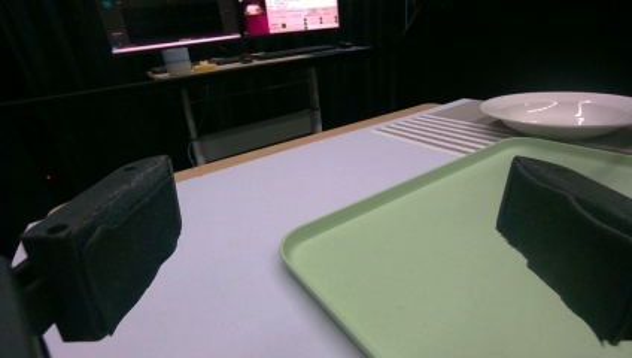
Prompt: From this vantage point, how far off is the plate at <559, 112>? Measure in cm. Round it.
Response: 53 centimetres.

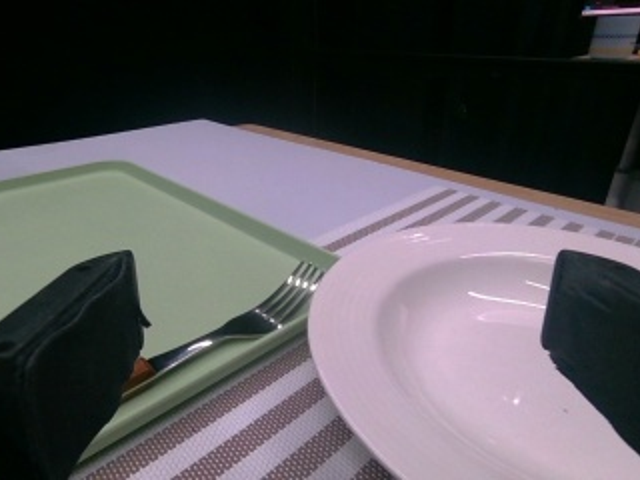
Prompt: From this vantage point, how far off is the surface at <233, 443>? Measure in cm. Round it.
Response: 17 centimetres.

